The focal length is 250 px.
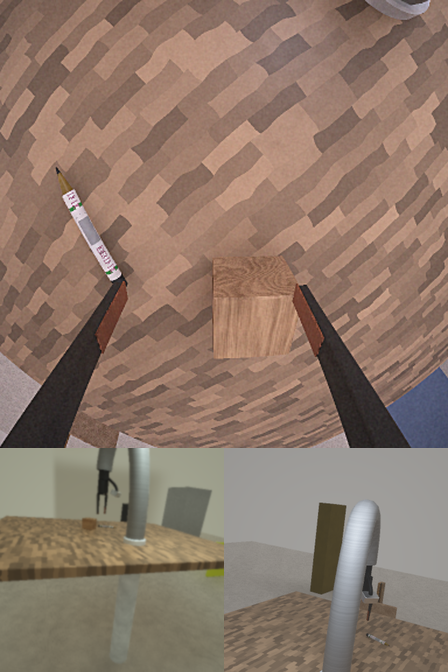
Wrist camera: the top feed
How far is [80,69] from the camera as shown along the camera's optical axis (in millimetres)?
136

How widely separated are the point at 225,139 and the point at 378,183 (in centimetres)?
12.7

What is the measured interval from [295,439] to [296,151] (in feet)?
1.539

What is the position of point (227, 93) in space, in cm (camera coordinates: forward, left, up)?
(15.1, -0.3, 8.5)

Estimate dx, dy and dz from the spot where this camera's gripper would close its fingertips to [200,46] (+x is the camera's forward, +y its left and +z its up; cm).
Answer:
(3.2, 0.8, 14.7)

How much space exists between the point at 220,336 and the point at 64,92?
0.657 feet

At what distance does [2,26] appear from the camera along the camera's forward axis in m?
0.108

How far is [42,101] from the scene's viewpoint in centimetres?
14.0

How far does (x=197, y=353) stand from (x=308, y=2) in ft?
1.031

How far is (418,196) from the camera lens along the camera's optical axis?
7.22 inches

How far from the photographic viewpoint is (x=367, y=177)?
175mm

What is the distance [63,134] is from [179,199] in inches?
3.93

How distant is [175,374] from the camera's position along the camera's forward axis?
9.29 inches

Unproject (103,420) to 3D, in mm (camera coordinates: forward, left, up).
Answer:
(280, 183, -309)

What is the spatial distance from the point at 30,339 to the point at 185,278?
218mm

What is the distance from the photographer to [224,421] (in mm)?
280

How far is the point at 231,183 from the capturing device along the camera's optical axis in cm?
17.2

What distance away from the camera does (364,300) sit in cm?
21.6

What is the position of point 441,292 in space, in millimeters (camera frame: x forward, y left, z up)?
(228, -274, -84)
